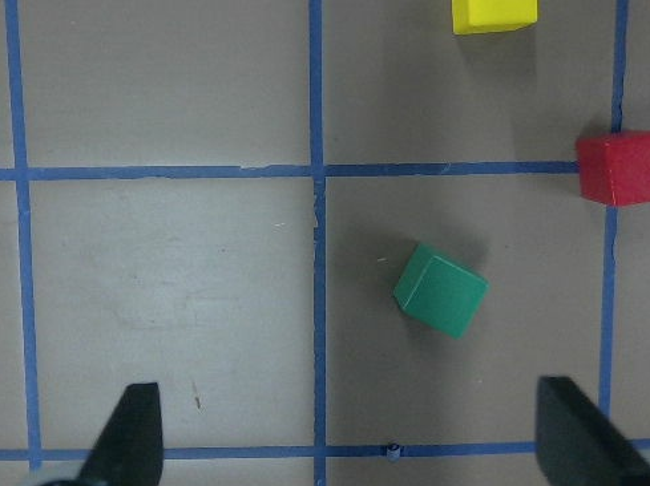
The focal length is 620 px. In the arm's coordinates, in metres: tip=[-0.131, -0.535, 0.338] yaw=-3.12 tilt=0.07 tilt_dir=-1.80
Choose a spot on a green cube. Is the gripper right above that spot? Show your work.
Green cube: at (439, 292)
Where the gripper would land: (307, 223)
Gap right in the picture ~ 0.095 m
Gap up in the picture ~ -0.048 m
Picture right, in the arm's axes = (cos(yaw), sin(yaw)) = (cos(-3.12), sin(-3.12)) = (-1.000, -0.022)
Picture up, in the arm's axes = (-sin(yaw), cos(yaw)) = (0.022, -1.000)
Move = gap right * picture right + gap up * picture up = 0.095 * (-1.000, -0.022) + (-0.048) * (0.022, -1.000) = (-0.096, 0.046) m
Target = tip + move = (-0.131, -0.535) + (-0.096, 0.046) = (-0.227, -0.489) m
Length of the move = sqrt((-0.096)**2 + 0.046**2) = 0.106 m
Lined up (within 0.02 m)? 0.106 >= 0.02, so no
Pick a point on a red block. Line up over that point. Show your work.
Red block: at (628, 166)
Where the gripper would land: (307, 223)
Gap right in the picture ~ 0.233 m
Gap up in the picture ~ 0.044 m
Picture right, in the arm's axes = (cos(yaw), sin(yaw)) = (cos(-3.12), sin(-3.12)) = (-1.000, -0.022)
Picture up, in the arm's axes = (-sin(yaw), cos(yaw)) = (0.022, -1.000)
Move = gap right * picture right + gap up * picture up = 0.233 * (-1.000, -0.022) + 0.044 * (0.022, -1.000) = (-0.232, -0.049) m
Target = tip + move = (-0.131, -0.535) + (-0.232, -0.049) = (-0.363, -0.584) m
Length of the move = sqrt((-0.232)**2 + (-0.049)**2) = 0.237 m
Lined up already (within 0.02 m)? 0.237 >= 0.02, so no
